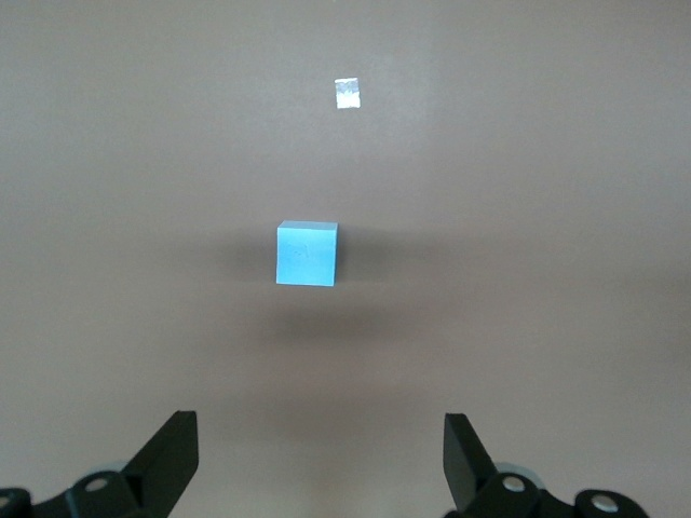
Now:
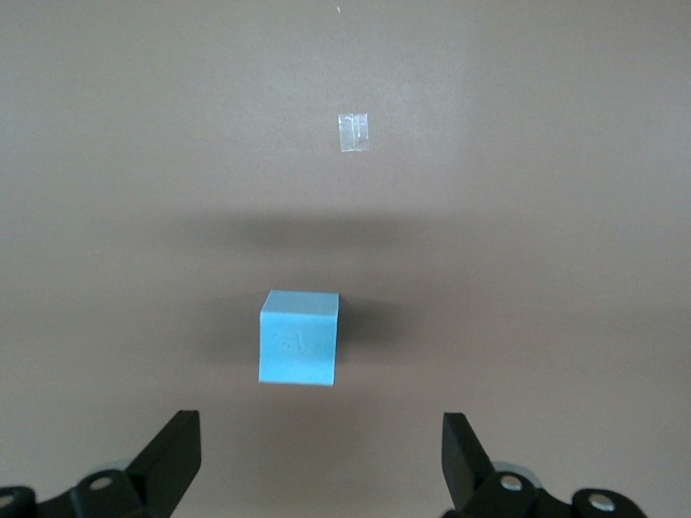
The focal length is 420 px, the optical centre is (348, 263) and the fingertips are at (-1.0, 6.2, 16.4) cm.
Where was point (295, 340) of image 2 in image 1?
[304, 250]
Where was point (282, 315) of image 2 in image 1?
[293, 230]
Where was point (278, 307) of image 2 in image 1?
[290, 226]
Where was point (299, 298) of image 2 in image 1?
[306, 224]
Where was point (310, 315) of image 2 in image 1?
[315, 230]
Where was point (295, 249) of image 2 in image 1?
[302, 187]
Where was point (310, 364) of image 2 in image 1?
[315, 269]
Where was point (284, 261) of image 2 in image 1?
[293, 197]
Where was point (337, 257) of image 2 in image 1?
[336, 193]
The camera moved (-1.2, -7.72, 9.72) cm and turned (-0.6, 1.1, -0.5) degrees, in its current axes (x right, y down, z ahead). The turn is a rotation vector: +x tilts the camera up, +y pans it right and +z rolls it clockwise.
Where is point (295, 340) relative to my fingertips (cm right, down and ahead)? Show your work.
Match in image 1: (304, 250)
Lens distortion: small
With the camera's turn undone = (304, 250) rotated by (0.6, -1.1, 0.5) degrees = (296, 245)
Disparity in y = 245 - 340 = -95 px
Pixels from centre = 245 - 263 = -18 px
Depth = (focal length * move down - pixels from centre * move ahead) / disparity = (420 * (-7.72) - (-18) * 9.72) / (-95) = (-3242.4 - (-174.96)) / (-95) = -3067.44 / (-95) = 32.3 cm
Right of the camera = (x - centre x) * depth / focal length = (295 - 348) * 32.3 / 420 = -4.1 cm
Down from the camera = (y - centre y) * depth / focal length = (340 - 263) * 32.3 / 420 = 5.9 cm
From the fingertips = (right, down, depth) - fingertips = (-4.1, 5.9, 32.3) - (-1.0, 6.2, 16.4) = (-3.1, -0.3, 15.9) cm
Between the fingers? no
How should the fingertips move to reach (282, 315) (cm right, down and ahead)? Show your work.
Match in image 1: (293, 230)
Lens distortion: small
With the camera's turn undone = (293, 230) rotated by (0.6, -1.1, 0.5) degrees = (285, 225)
Disparity in y = 225 - 315 = -90 px
Pixels from centre = 225 - 263 = -38 px
Depth = (focal length * move down - pixels from centre * move ahead) / disparity = (420 * (-7.72) - (-38) * 9.72) / (-90) = (-3242.4 - (-369.36)) / (-90) = -2873.04 / (-90) = 31.9 cm
Right of the camera = (x - centre x) * depth / focal length = (282 - 348) * 31.9 / 420 = -5.0 cm
Down from the camera = (y - centre y) * depth / focal length = (315 - 263) * 31.9 / 420 = 3.9 cm
From the fingertips = (right, down, depth) - fingertips = (-5.0, 3.9, 31.9) - (-1.0, 6.2, 16.4) = (-4.0, -2.3, 15.5) cm
Between the fingers? no
